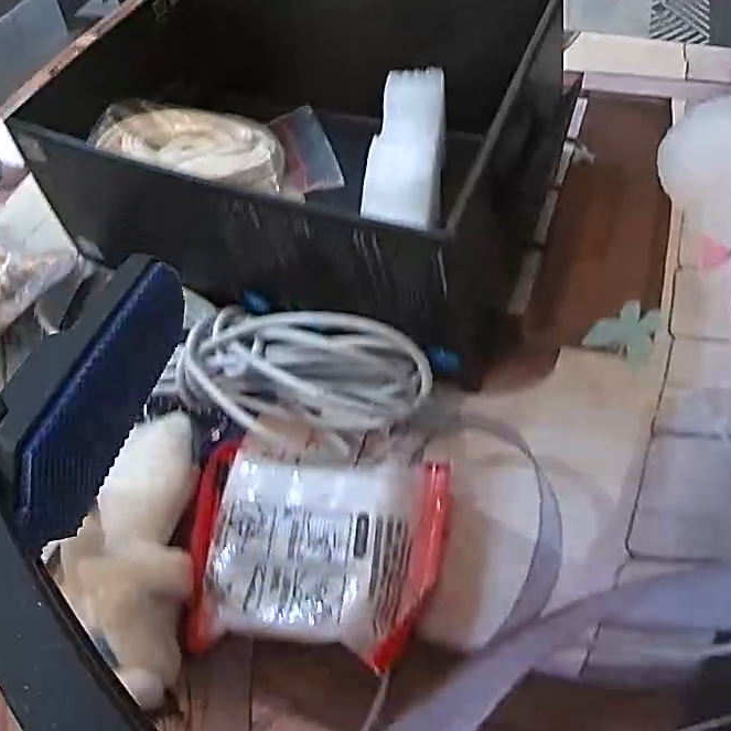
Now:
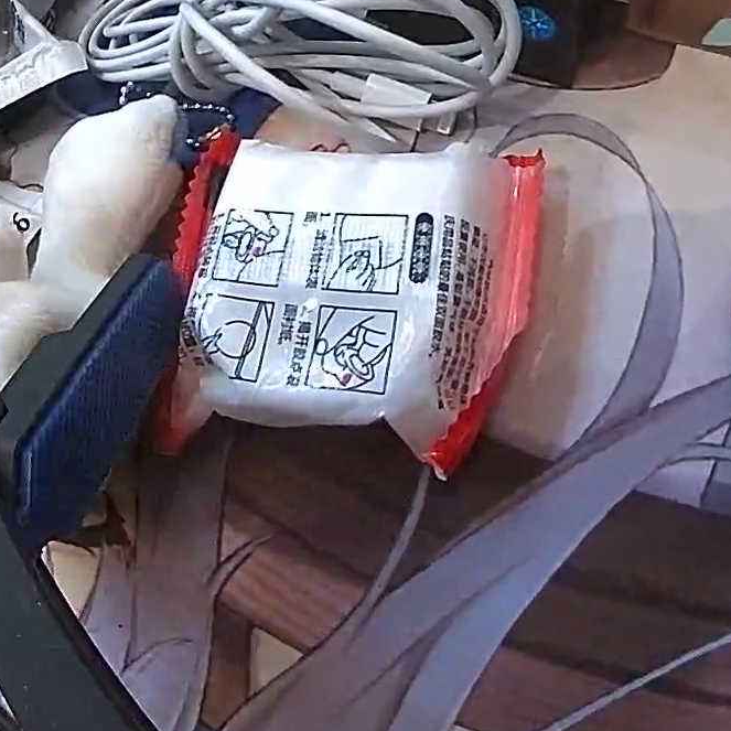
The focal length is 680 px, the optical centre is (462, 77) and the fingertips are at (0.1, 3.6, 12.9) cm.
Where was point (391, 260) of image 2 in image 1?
[341, 543]
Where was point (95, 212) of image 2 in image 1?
[142, 504]
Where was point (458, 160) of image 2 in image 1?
[386, 475]
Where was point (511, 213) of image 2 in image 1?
[428, 501]
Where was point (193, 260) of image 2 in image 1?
[211, 537]
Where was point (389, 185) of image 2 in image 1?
[339, 492]
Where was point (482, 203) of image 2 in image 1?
[403, 505]
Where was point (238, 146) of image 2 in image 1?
[236, 449]
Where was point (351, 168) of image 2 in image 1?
[313, 478]
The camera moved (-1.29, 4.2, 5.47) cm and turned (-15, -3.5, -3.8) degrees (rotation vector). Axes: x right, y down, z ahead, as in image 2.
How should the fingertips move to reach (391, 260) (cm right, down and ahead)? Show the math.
Same point in image 1: (341, 543)
Lens distortion: too large to triangulate
Depth by eye ≈ 10.5 cm
Right of the camera = (x - centre x) * depth / focal length = (391 - 462) * 10.5 / 680 = -1.1 cm
Down from the camera = (y - centre y) * depth / focal length = (260 - 77) * 10.5 / 680 = 2.8 cm
Offset = (right, down, depth) - fingertips = (-1.1, 2.8, 10.5) - (0.1, 3.6, 12.9) = (-1.2, -0.8, -2.4) cm
Between the fingers? maybe
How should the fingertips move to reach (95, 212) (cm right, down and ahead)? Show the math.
Same point in image 1: (142, 504)
Lens distortion: too large to triangulate
Depth by eye ≈ 11.8 cm
Right of the camera ≈ -7.2 cm
Down from the camera ≈ 2.7 cm
Offset = (right, down, depth) - fingertips = (-7.2, 2.7, 11.8) - (0.1, 3.6, 12.9) = (-7.3, -0.9, -1.1) cm
Between the fingers? no
